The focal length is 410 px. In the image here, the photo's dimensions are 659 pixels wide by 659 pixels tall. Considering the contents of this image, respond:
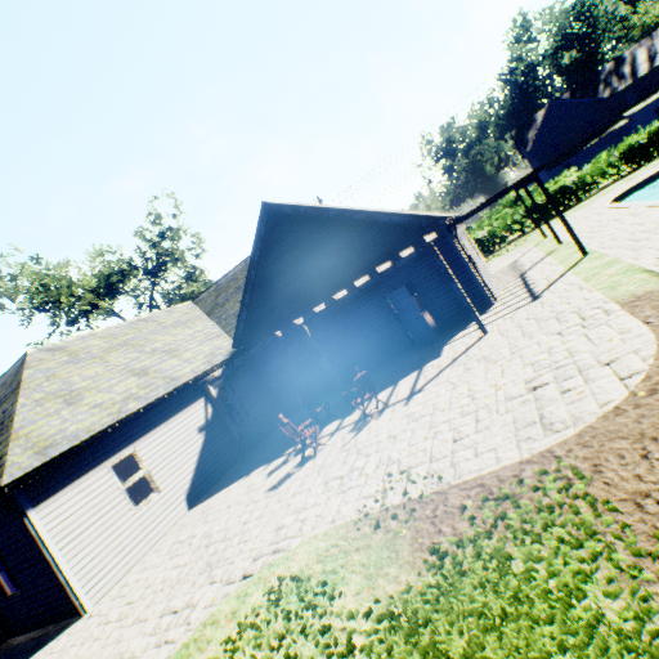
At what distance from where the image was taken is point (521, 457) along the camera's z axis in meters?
5.40

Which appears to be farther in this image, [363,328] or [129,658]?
[363,328]

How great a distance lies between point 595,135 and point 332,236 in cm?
5713

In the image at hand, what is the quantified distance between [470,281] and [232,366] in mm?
8921

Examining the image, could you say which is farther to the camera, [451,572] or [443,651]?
[451,572]

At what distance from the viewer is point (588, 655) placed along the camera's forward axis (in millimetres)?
2892

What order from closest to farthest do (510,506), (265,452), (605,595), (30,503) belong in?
(605,595) → (510,506) → (30,503) → (265,452)

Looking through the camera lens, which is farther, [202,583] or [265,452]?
[265,452]

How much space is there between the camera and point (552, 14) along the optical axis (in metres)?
71.1

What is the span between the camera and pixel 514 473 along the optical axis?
522cm

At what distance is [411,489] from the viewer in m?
6.27

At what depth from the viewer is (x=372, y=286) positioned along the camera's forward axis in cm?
1566

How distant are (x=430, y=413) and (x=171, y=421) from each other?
29.7 ft

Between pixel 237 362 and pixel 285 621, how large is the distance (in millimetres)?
10653

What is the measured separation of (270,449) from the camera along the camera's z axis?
13.9 metres

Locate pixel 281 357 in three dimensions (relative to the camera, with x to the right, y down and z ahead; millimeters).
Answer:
(-2127, 1172, 17877)

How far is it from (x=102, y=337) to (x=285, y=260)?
8.97 m

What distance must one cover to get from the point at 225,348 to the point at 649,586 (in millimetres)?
16478

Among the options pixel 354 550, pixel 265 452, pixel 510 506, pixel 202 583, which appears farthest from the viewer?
pixel 265 452

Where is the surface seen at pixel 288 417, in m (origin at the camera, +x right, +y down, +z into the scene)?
(-1.73, 3.64, 17.33)

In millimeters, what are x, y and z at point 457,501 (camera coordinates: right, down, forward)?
(1603, 2156, 5358)

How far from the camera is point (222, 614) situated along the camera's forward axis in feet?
20.2

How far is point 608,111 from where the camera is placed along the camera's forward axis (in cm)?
5509
